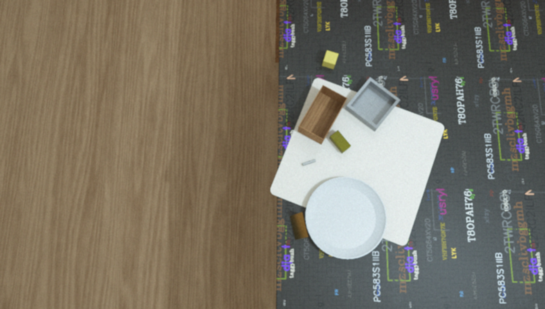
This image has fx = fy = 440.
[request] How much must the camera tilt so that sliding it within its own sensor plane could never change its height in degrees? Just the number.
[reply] 12
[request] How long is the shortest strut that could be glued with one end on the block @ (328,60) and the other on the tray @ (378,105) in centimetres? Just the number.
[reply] 10
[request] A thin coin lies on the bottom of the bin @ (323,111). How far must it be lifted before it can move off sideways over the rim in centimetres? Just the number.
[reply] 5
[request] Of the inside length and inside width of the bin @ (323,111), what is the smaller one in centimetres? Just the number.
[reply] 7
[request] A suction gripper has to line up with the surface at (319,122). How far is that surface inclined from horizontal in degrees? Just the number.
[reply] 0
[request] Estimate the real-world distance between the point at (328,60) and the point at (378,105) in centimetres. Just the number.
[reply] 19
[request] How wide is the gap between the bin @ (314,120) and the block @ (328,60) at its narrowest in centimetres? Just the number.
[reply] 8
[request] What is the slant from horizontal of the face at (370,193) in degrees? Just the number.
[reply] 34
